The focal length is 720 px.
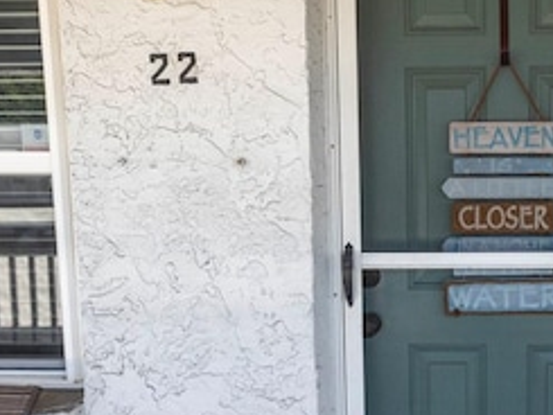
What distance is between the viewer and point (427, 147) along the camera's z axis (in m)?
2.07

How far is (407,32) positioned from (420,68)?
0.11m

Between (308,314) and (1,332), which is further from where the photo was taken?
(1,332)

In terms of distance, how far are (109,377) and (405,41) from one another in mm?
1266

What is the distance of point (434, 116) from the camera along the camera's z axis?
6.75 ft

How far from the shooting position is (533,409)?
81.0 inches

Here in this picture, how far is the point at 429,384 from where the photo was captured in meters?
2.14

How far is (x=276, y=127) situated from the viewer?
1.98 meters

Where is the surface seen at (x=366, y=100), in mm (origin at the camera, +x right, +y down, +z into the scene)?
(269, -310, 2101)

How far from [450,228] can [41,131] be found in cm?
121

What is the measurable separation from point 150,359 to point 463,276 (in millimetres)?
916

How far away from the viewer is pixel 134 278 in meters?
2.12

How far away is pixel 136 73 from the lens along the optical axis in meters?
2.08

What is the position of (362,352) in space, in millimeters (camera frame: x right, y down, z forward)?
(260, 437, 2142)

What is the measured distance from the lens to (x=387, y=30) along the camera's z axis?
207 cm

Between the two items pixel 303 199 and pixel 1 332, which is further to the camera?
pixel 1 332

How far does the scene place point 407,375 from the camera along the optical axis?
2152 mm

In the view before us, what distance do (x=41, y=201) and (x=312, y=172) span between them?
2.76 feet

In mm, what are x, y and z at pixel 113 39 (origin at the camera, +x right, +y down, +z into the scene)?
(-404, -440, 2086)

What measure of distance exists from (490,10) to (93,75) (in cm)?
109
